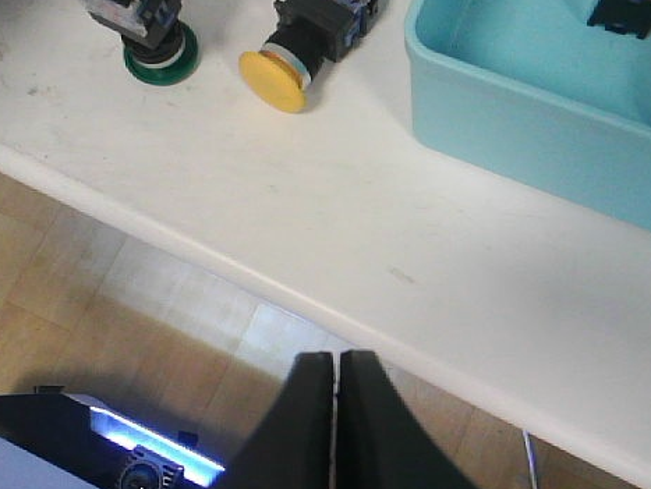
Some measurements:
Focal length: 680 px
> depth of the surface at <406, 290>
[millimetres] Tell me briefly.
The surface at <406, 290> sits 324 mm from the camera.
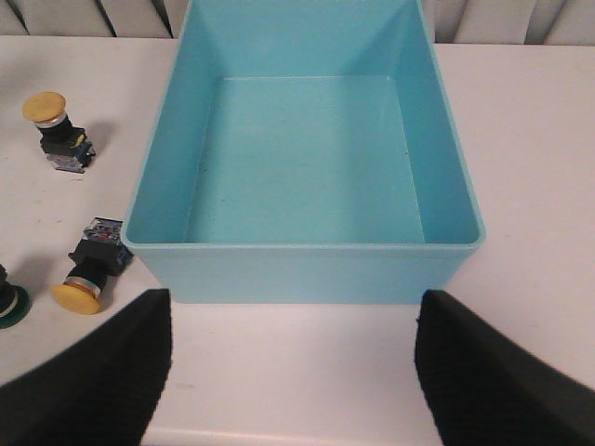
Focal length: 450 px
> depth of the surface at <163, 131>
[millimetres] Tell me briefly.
The surface at <163, 131> sits 370 mm from the camera.
